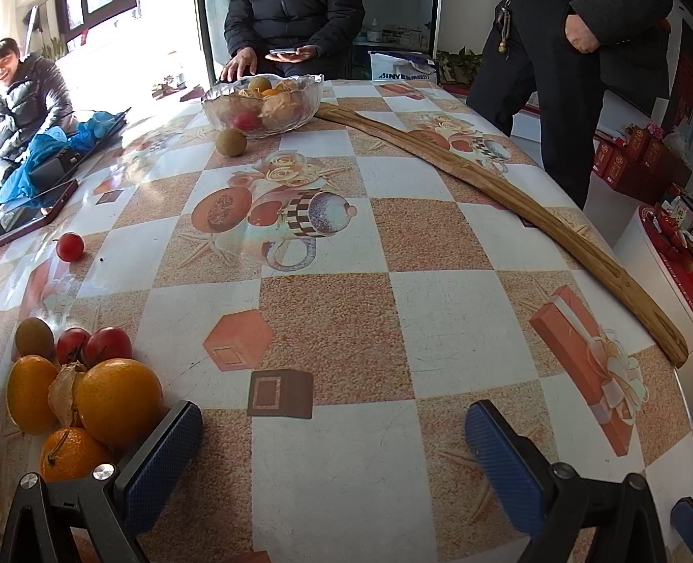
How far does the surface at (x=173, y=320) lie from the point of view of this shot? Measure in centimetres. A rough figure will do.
The depth is 13 centimetres.
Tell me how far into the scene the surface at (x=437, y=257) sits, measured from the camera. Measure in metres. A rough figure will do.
0.17 metres or so.
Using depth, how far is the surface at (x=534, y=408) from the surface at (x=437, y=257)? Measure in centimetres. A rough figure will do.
The distance is about 9 centimetres.
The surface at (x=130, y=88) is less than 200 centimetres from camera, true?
yep
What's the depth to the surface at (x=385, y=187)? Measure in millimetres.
Roughly 209 millimetres from the viewpoint.
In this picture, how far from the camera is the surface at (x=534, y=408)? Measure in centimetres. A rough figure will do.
Around 11 centimetres.
